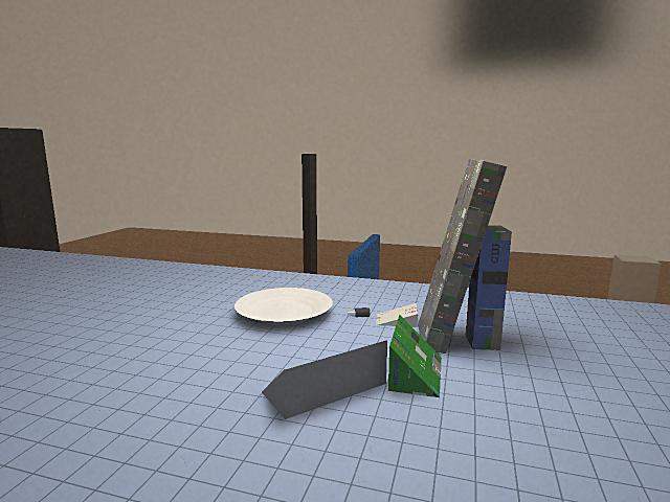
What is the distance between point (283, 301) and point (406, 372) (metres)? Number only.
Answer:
0.324
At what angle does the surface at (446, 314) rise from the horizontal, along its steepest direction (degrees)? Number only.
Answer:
90
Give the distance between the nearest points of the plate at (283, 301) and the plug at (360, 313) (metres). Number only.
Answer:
0.026
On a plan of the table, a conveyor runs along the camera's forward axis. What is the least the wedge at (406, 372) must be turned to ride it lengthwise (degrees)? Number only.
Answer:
14
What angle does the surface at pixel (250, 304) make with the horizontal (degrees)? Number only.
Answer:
26
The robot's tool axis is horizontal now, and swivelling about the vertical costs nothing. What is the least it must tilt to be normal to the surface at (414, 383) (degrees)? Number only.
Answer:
0
